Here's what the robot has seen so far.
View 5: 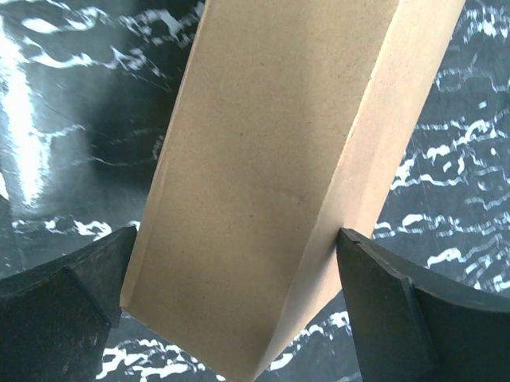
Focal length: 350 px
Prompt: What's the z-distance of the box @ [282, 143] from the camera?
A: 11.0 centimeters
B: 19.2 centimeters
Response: A: 11.0 centimeters

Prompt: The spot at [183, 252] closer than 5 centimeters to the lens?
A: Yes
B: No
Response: B: No

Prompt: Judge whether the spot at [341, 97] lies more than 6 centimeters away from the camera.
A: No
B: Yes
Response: B: Yes

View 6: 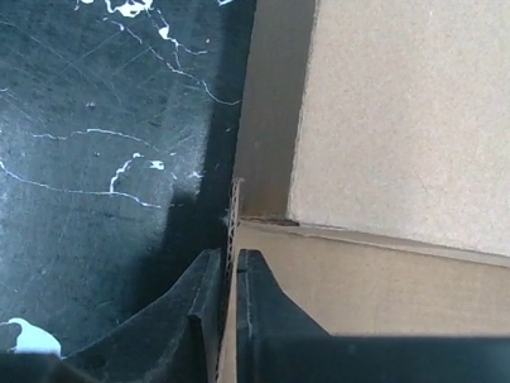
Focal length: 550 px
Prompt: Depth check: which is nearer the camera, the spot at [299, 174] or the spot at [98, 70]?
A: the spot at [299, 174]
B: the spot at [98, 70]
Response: A: the spot at [299, 174]

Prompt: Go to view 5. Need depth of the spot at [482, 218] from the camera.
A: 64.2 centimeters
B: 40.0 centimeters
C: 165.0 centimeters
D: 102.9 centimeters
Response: B: 40.0 centimeters

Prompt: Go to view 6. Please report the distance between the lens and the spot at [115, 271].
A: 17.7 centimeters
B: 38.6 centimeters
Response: A: 17.7 centimeters

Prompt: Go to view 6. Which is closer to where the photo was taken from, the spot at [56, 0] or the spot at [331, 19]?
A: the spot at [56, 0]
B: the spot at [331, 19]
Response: B: the spot at [331, 19]

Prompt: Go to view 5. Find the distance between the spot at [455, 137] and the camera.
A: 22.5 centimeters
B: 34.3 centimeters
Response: B: 34.3 centimeters

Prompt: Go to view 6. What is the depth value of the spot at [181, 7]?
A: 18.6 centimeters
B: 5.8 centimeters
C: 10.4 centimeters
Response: A: 18.6 centimeters

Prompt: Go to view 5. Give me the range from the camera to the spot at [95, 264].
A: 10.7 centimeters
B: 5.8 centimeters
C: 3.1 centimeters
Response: A: 10.7 centimeters

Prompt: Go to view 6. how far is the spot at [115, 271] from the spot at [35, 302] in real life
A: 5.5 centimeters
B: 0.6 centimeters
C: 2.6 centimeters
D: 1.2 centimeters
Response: C: 2.6 centimeters

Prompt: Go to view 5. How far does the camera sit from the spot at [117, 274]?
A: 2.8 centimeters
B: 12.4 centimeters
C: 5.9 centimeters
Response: B: 12.4 centimeters

